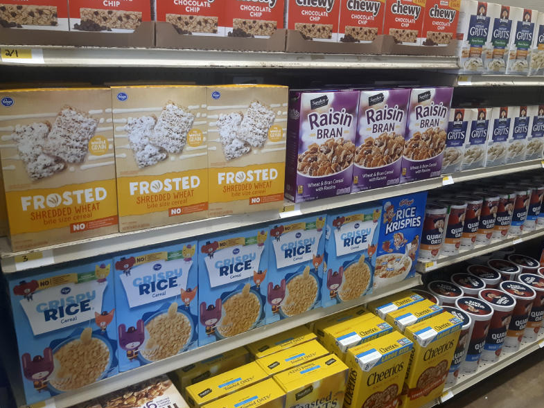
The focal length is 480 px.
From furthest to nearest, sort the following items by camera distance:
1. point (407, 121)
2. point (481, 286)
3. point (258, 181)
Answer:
1. point (481, 286)
2. point (407, 121)
3. point (258, 181)

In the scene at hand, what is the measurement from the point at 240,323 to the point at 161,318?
310 millimetres

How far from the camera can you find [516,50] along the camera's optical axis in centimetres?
218

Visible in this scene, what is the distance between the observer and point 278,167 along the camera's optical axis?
1579 millimetres

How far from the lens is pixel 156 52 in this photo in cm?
130

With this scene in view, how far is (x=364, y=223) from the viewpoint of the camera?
1923 millimetres

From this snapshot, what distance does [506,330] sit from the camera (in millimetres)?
2490

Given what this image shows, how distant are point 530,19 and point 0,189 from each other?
2271mm

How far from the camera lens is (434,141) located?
199 cm

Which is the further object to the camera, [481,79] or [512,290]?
[512,290]

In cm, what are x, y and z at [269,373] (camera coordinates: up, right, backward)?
(-62, -1, -174)

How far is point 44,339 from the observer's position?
1.34m

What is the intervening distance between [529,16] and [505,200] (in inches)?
36.4

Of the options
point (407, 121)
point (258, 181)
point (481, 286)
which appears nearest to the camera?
point (258, 181)

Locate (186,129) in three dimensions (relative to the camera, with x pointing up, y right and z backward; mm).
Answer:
(210, -240, -1360)

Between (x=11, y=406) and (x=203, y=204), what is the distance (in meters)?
0.97

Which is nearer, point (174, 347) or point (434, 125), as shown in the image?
point (174, 347)

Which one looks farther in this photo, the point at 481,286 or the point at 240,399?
the point at 481,286

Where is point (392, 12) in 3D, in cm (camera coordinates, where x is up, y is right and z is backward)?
(68, 43, -171)

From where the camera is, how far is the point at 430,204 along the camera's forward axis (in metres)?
2.30

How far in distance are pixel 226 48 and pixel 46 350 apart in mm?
985

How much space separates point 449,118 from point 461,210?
0.49 m

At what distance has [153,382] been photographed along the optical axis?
1.65 metres
